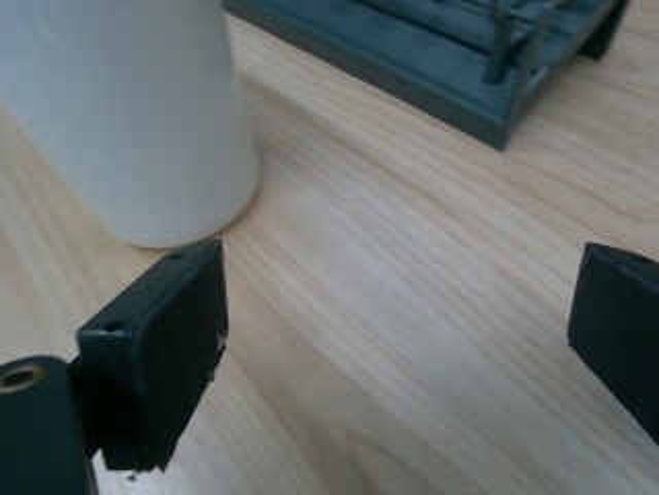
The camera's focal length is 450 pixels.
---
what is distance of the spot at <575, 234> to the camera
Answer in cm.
15.7 cm.
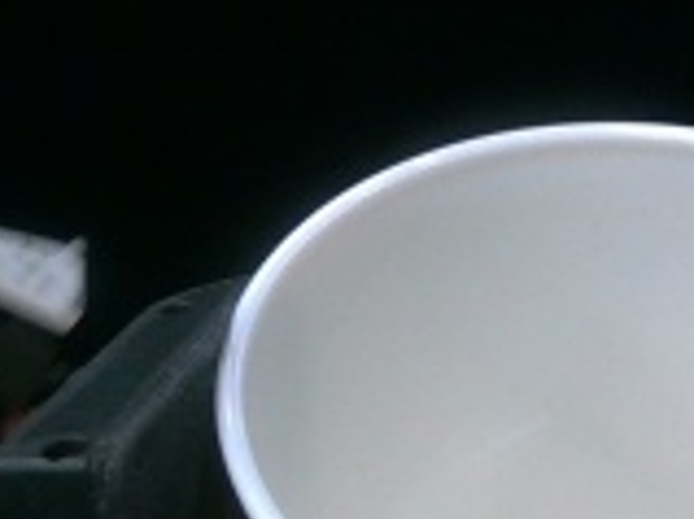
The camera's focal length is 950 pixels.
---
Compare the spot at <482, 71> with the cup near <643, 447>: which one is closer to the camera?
The cup near <643, 447>.
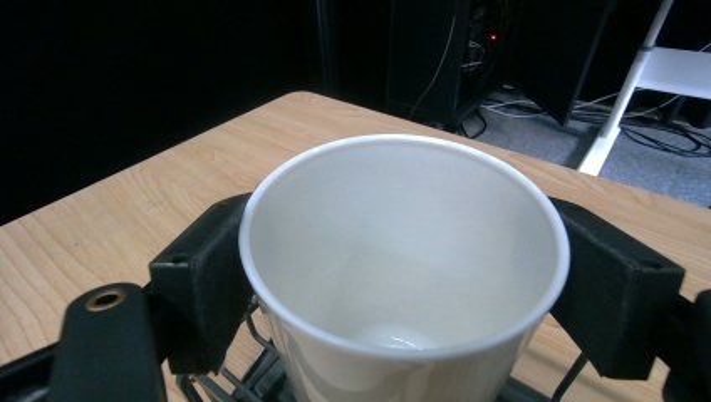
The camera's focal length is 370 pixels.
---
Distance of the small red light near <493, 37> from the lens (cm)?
178.2 cm.
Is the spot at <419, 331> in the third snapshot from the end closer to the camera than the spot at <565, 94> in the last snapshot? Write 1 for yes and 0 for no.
1
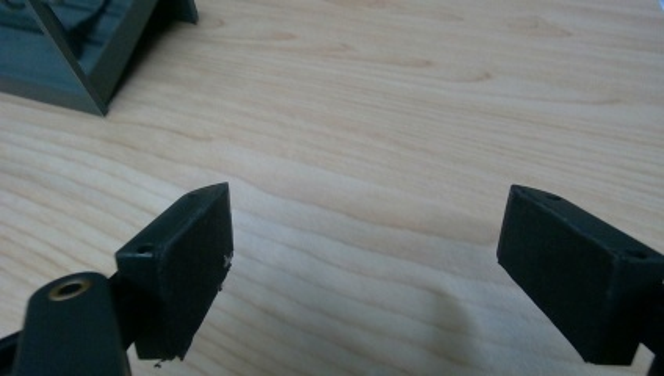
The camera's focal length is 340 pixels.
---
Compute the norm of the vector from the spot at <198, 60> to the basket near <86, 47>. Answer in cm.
5.3 cm.
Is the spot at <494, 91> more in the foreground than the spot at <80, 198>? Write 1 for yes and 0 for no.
0
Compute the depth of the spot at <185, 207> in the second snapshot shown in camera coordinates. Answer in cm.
93.1 cm.
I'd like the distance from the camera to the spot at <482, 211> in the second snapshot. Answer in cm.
10.6 cm.
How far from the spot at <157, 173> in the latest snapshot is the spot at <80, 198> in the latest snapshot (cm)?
3.1 cm.
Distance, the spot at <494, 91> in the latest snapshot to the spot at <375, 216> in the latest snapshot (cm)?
10.4 cm.
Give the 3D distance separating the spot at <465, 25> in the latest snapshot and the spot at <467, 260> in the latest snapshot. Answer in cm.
16.8 cm.
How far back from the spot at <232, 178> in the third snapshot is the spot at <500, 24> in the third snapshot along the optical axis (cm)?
140.6 cm.
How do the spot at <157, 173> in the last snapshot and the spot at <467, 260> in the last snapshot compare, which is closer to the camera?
The spot at <467, 260> in the last snapshot.
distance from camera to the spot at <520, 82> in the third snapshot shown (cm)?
181.6 cm.
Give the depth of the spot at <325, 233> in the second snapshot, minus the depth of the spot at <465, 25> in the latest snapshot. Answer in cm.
-12.7 cm.
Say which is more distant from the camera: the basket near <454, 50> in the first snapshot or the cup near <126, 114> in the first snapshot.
The basket.
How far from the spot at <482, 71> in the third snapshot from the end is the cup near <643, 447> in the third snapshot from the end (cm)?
99.0 cm.
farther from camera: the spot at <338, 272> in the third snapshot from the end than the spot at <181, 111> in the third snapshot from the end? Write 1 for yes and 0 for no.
0
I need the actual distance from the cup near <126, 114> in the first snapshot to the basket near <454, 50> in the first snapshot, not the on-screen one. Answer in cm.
14.5 cm.
